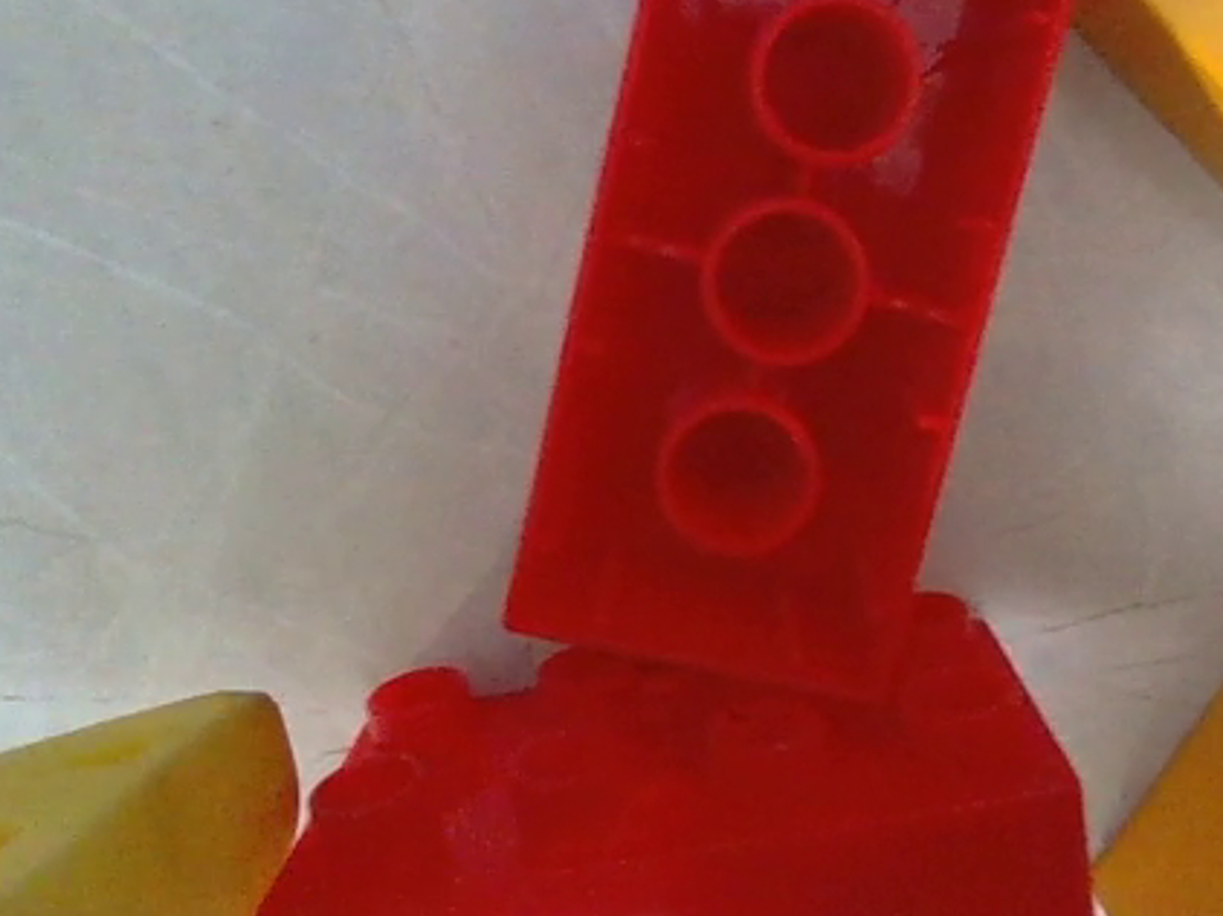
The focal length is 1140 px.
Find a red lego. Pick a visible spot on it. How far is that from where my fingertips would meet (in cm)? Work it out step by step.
Where the fingertips would meet: at (784, 753), depth ≈ 9.3 cm
Red lego: at (612, 839), depth ≈ 8.5 cm
Forward = object depth − fingertip depth = 8.5 − 9.3 = -0.8 cm
Right of the fingertips ≈ -1.3 cm
Down from the fingertips ≈ 0.4 cm
Total distance = √(forward² + right² + down²) = √((-0.8)² + (-1.3)² + 0.4²) = 1.6 cm
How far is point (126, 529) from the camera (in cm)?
11.0
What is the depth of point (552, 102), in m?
0.11
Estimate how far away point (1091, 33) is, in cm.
10.4
